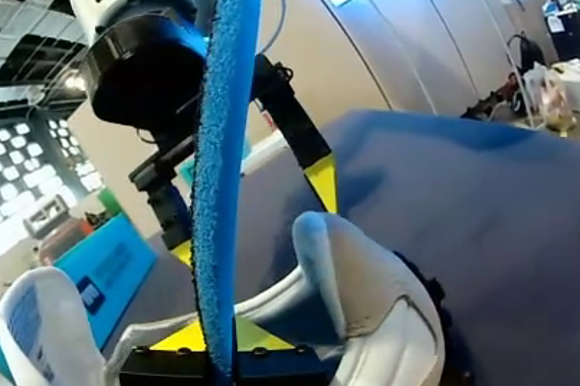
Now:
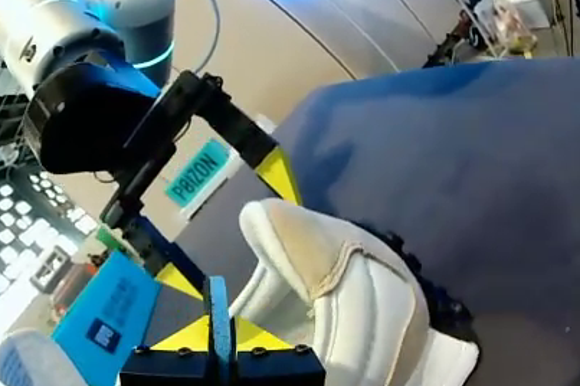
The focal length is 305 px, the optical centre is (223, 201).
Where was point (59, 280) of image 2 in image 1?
[52, 228]
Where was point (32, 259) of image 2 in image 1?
[30, 202]
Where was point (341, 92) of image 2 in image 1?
[380, 120]
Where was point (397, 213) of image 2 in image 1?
[418, 250]
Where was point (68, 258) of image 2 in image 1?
[66, 210]
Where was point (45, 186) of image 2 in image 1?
[61, 134]
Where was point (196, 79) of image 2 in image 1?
[268, 65]
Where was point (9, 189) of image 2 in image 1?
[25, 128]
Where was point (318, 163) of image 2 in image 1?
[346, 181]
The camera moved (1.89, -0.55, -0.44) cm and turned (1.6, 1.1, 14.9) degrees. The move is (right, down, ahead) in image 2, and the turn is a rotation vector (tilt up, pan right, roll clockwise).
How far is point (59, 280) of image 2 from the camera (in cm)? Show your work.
Same point in image 1: (52, 228)
Lens distortion: too large to triangulate
Estimated depth ≈ 318.9 cm
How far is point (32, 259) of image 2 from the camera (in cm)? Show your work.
Same point in image 1: (30, 202)
Lens distortion: too large to triangulate
Estimated depth ≈ 616.4 cm
